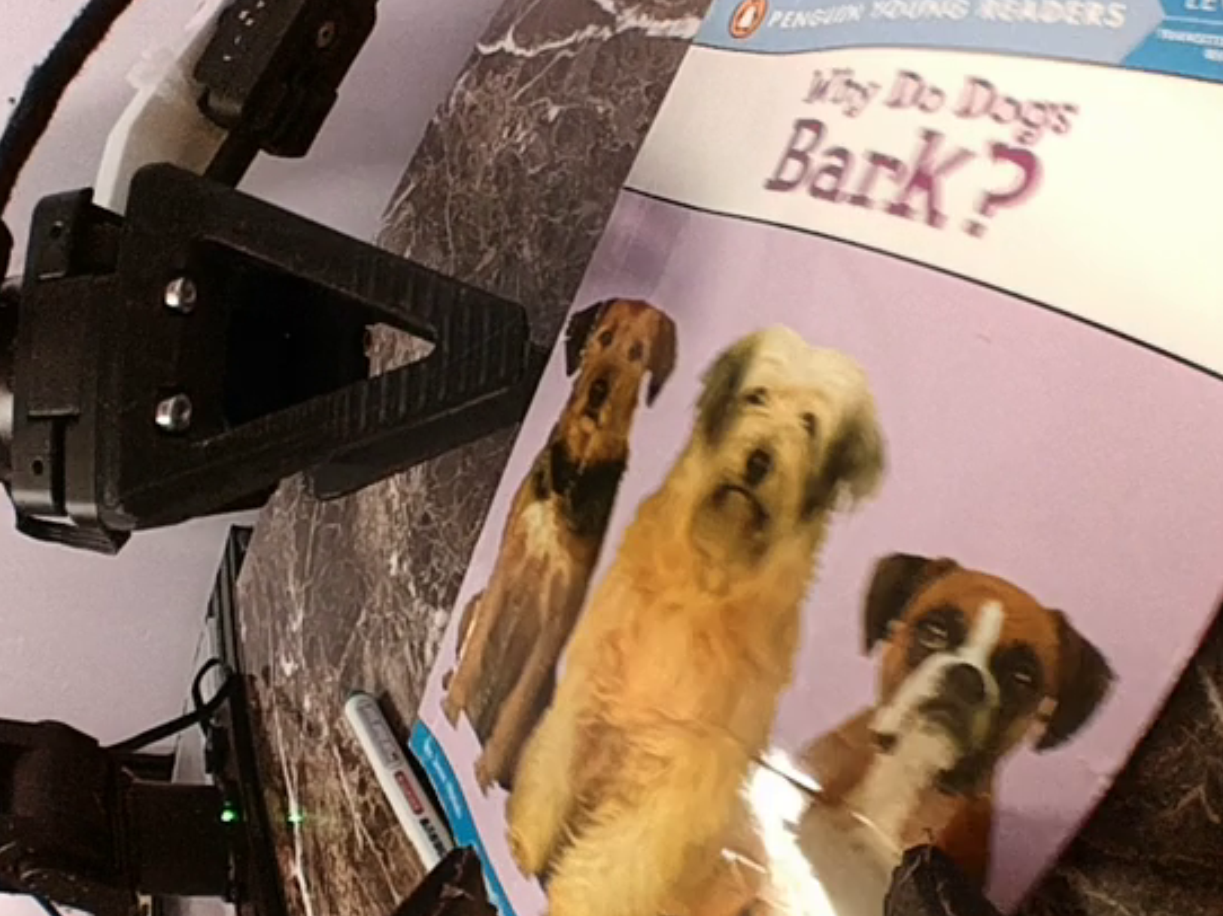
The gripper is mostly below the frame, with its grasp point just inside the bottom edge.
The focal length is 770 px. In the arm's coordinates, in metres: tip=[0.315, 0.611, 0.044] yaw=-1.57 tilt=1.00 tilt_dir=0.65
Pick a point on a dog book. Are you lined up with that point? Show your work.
Dog book: at (919, 414)
Going straight down, the gripper lands at: (800, 869)
Gap right in the picture ~ 0.026 m
Gap up in the picture ~ 0.067 m
Picture right, in the arm's axes = (cos(yaw), sin(yaw)) = (cos(-1.57), sin(-1.57)) = (0.001, -1.000)
Picture up, in the arm's axes = (-sin(yaw), cos(yaw)) = (1.000, 0.001)
Move = gap right * picture right + gap up * picture up = 0.026 * (0.001, -1.000) + 0.067 * (1.000, 0.001) = (0.067, -0.026) m
Goal = tip + move = (0.315, 0.611) + (0.067, -0.026) = (0.382, 0.585) m
Distance to move = sqrt(0.067**2 + (-0.026)**2) = 0.072 m
Lined up (within 0.02 m)? 0.072 >= 0.02, so no
